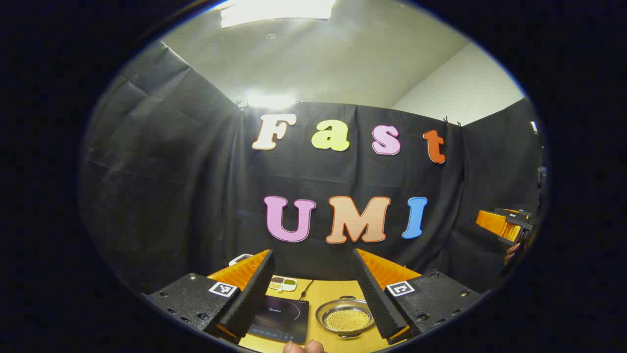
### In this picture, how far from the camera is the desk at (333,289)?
About 68.2 cm.

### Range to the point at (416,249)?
About 73.1 cm.

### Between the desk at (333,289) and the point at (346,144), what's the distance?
About 96.2 cm.

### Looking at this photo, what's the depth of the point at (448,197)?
About 68.9 cm.

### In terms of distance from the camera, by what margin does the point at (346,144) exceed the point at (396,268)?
About 77.6 cm.

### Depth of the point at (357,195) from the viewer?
About 80.9 cm.

